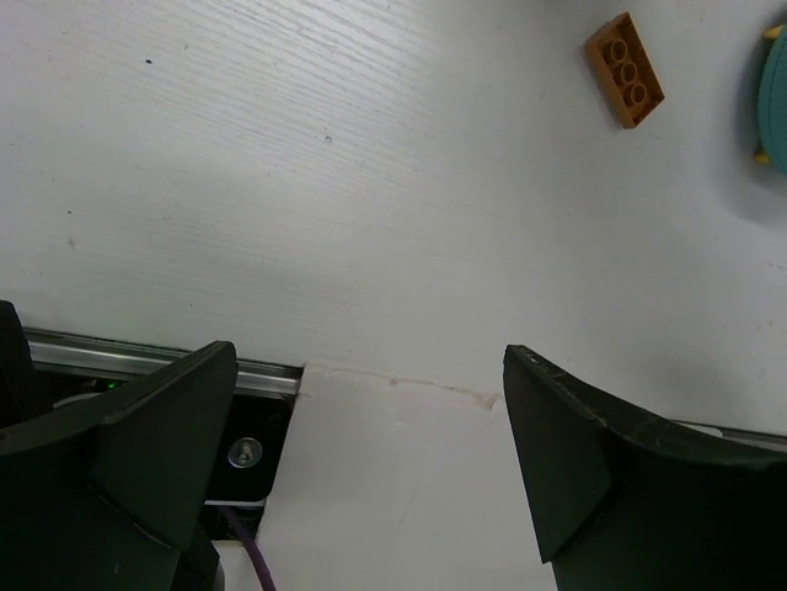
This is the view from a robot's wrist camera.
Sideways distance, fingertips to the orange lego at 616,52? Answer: Estimate: 0.154 m right.
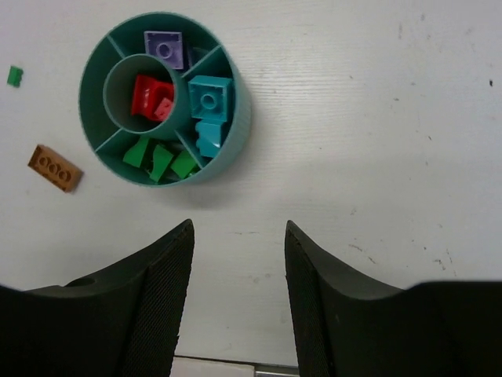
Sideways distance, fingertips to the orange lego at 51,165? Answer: Estimate: 0.246 m left.
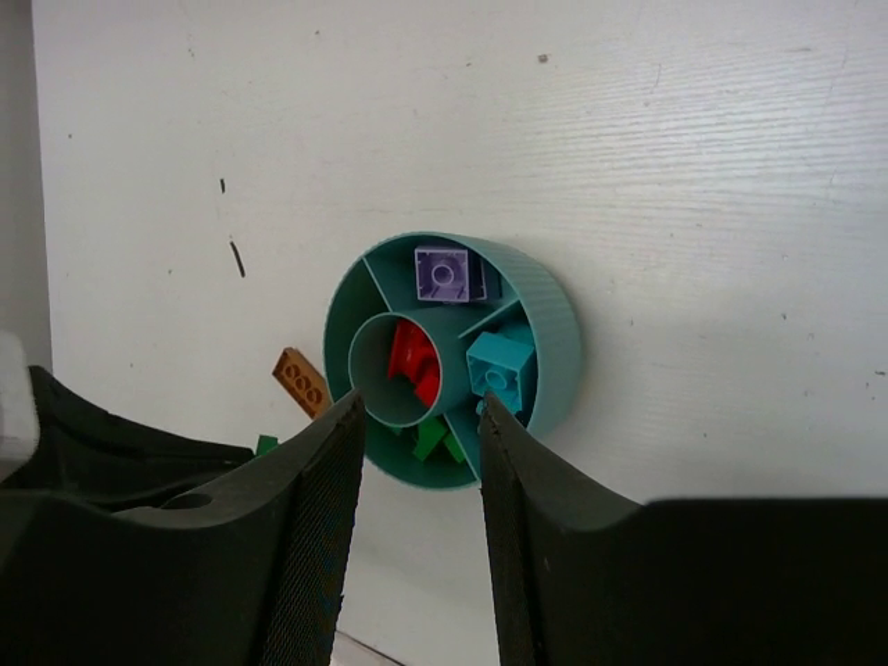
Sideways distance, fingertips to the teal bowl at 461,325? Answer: Estimate: 0.015 m right.
